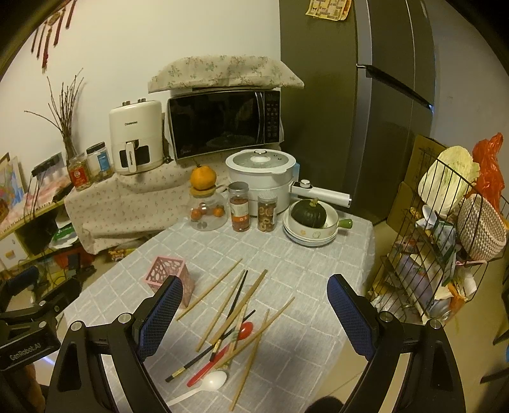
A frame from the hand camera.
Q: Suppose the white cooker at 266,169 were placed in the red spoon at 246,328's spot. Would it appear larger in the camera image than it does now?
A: yes
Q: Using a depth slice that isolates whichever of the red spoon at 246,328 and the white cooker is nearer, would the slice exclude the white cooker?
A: yes
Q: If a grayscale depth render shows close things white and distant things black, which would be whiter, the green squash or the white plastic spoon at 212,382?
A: the white plastic spoon
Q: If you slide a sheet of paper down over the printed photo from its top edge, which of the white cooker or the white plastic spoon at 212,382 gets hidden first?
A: the white cooker
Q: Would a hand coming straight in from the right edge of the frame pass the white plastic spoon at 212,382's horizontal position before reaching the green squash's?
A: no
